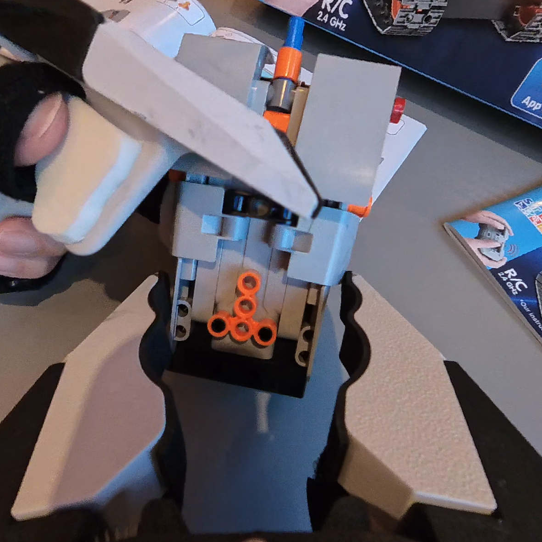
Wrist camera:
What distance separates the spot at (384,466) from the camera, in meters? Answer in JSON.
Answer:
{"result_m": 0.06}
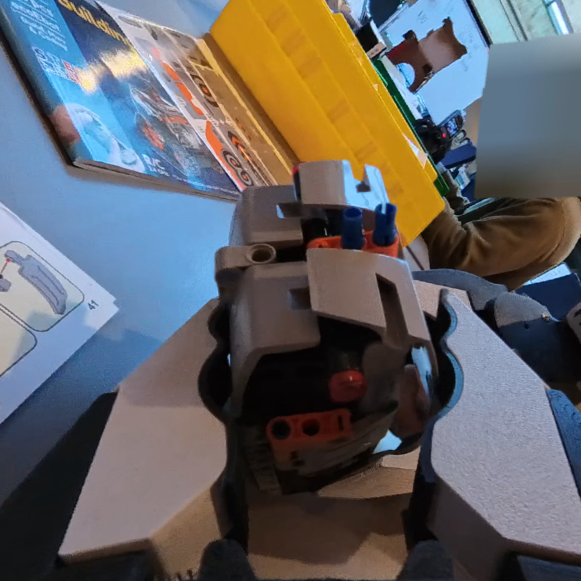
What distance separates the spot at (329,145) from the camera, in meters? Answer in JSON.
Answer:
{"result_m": 0.43}
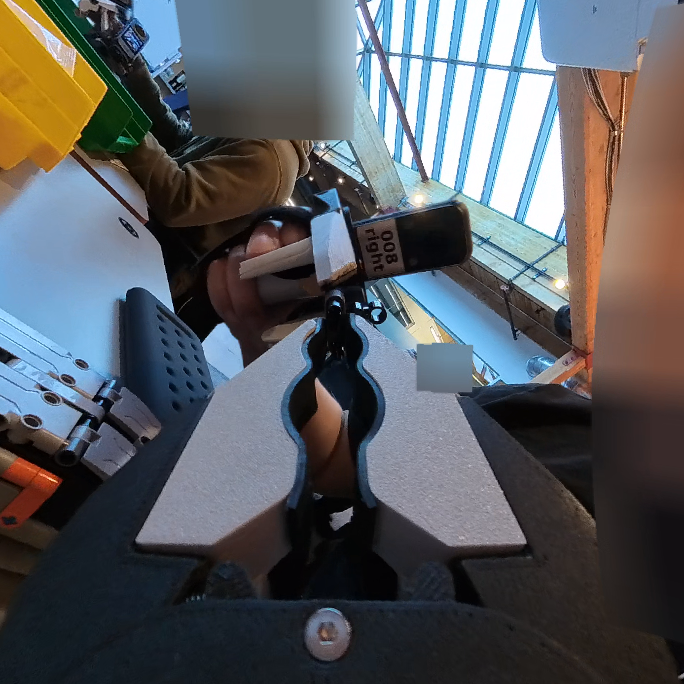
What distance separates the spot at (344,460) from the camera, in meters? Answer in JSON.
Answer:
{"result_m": 0.41}
